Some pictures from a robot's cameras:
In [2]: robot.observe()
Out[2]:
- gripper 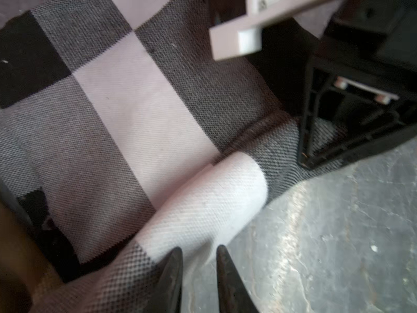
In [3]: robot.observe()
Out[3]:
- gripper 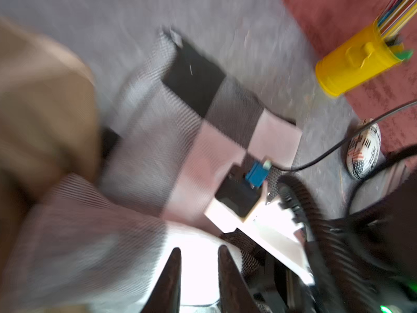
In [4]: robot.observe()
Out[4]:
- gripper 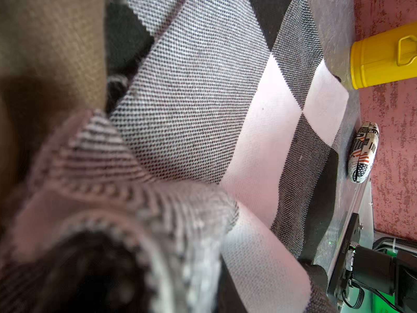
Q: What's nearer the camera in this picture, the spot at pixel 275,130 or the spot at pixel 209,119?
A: spot at pixel 209,119
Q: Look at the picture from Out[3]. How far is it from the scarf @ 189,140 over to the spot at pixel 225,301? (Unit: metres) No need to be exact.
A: 0.18
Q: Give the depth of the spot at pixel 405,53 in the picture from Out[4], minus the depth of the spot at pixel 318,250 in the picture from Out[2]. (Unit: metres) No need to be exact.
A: 0.16
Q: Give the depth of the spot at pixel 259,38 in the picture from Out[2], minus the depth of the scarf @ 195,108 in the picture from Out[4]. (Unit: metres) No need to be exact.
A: 0.02
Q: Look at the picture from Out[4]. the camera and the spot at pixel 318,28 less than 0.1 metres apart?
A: No
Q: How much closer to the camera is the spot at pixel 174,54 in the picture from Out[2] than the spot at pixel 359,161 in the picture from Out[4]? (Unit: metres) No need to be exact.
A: 0.18
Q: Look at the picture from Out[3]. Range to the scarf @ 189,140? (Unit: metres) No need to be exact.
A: 0.24
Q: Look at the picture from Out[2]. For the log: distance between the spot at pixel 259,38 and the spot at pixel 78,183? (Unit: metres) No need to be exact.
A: 0.19
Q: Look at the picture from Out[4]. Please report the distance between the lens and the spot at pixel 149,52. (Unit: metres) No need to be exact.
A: 0.08
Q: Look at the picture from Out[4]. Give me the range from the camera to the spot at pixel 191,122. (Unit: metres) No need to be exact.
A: 0.10
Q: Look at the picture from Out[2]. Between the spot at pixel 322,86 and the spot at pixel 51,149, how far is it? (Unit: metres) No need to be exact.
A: 0.22
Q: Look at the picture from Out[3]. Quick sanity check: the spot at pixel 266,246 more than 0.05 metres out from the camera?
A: Yes
